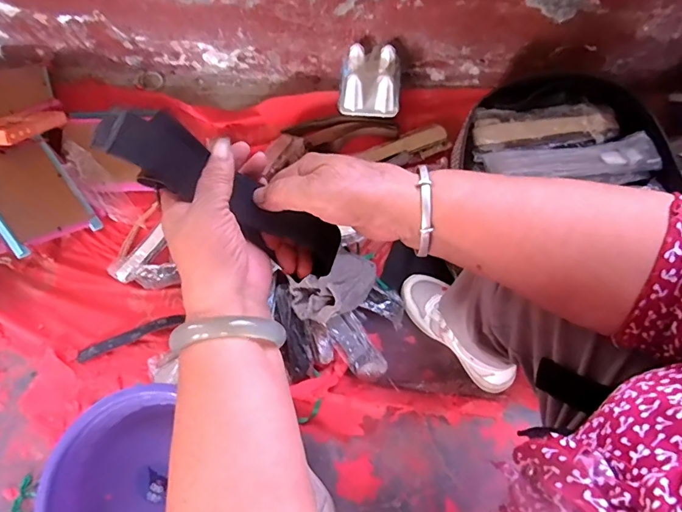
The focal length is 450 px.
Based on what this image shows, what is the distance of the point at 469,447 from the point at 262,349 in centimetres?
59.5

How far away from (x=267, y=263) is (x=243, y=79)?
0.824 metres

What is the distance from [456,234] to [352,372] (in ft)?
1.743

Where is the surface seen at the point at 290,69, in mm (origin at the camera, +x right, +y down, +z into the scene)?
(-115, -419, 1007)

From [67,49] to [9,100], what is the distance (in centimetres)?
18.3

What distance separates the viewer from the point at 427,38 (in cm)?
89.9

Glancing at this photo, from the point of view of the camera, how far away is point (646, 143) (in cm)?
75.0

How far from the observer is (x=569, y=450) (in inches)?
9.61

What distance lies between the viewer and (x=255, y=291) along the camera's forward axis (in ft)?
1.012

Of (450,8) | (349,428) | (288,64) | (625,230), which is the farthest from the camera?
(288,64)

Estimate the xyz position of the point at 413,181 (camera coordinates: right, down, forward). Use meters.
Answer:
(0.049, -0.050, 0.300)

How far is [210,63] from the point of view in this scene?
1.003 metres

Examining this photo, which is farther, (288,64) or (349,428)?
(288,64)

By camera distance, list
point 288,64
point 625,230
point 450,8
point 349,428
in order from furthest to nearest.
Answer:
point 288,64, point 450,8, point 349,428, point 625,230

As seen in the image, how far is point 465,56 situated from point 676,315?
79.5 cm

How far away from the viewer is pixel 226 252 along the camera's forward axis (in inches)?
11.47

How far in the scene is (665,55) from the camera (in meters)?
0.896

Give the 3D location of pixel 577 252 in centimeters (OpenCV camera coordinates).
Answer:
(15.3, -0.2, 28.8)

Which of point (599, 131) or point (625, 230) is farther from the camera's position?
point (599, 131)

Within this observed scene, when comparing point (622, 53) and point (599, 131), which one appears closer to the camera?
point (599, 131)

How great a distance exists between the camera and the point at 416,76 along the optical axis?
1.000m

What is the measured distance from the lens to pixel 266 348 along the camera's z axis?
0.300 m

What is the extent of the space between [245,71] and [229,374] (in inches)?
35.94
